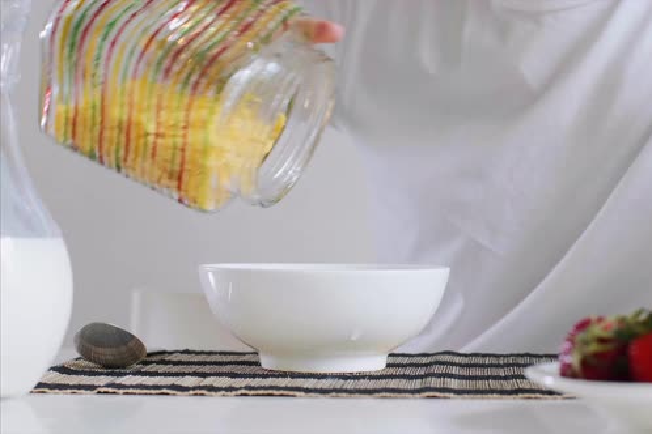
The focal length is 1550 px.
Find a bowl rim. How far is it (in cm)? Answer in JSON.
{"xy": [325, 268], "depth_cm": 101.4}
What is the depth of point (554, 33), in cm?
136.0
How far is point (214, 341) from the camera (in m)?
1.134
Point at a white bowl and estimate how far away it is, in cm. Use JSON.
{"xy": [322, 311], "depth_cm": 90.2}
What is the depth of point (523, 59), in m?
1.369
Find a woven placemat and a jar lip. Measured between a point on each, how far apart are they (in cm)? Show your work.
Woven placemat: pixel (304, 386), depth ≈ 86.0 cm
Jar lip: pixel (291, 100), depth ≈ 84.6 cm
Difference across the image ≈ 15.8 cm
Depth difference = 86.0 - 84.6 = 1.4 cm
Distance = √(difference across the image² + depth difference²) = √(15.8² + 1.4²) = 15.9 cm
